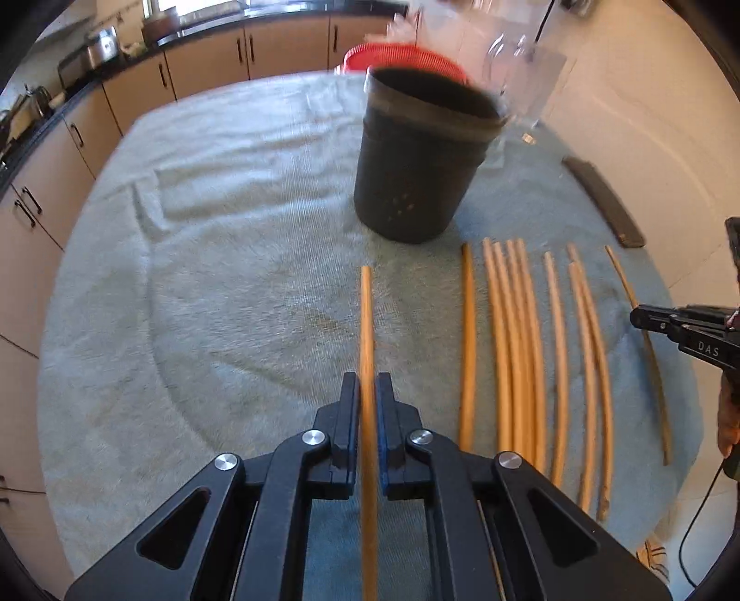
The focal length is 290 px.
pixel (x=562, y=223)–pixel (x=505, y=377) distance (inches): 7
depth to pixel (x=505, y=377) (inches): 6
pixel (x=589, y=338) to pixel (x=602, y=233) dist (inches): 6
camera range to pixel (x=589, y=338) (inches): 7
